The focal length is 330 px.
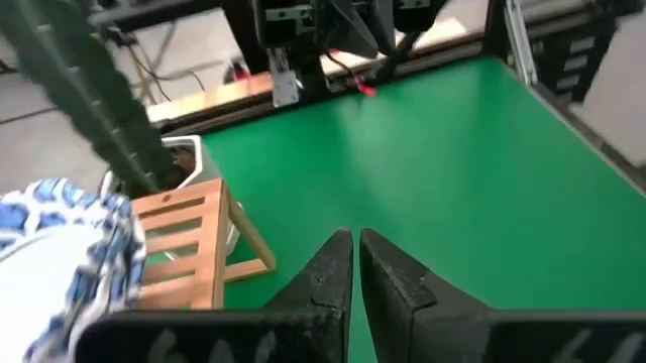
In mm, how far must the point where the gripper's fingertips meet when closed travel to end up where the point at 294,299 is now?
51

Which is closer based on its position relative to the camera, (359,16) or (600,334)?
(600,334)

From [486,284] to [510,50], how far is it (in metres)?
0.480

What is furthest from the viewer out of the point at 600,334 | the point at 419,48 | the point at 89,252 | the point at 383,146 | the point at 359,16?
the point at 419,48

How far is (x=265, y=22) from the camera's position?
300mm

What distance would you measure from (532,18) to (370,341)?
71.9 cm

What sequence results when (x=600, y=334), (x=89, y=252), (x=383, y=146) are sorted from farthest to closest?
(x=383, y=146), (x=89, y=252), (x=600, y=334)

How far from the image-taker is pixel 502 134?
1.680 ft

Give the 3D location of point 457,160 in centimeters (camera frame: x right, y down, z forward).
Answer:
(20.1, -3.7, 49.6)

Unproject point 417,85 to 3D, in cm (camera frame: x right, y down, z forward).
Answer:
(17.9, -19.5, 63.8)

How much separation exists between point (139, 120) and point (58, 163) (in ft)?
9.234

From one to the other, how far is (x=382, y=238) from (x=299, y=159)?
484mm

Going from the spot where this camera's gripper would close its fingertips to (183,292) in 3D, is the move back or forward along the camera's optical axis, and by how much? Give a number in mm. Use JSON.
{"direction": "forward", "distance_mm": 137}

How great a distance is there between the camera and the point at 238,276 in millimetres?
434

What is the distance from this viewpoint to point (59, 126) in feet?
9.327

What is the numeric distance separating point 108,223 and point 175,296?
7.7cm

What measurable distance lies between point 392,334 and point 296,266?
380 millimetres

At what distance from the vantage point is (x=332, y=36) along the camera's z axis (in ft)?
1.015

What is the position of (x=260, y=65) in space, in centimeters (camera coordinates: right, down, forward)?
(-19.9, -36.8, 100.1)

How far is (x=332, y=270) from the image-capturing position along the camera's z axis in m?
0.073

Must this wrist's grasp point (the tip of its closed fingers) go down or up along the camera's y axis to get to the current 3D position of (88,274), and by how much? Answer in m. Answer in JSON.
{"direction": "down", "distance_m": 0.030}

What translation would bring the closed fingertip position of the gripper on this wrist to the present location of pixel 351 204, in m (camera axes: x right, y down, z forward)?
(0.028, 0.010, 0.375)

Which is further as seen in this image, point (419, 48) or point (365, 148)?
point (419, 48)

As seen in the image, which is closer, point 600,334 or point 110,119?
point 600,334

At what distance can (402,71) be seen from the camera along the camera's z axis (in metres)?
0.659

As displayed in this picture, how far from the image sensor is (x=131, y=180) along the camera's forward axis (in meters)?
0.370

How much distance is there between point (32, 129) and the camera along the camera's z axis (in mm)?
2897
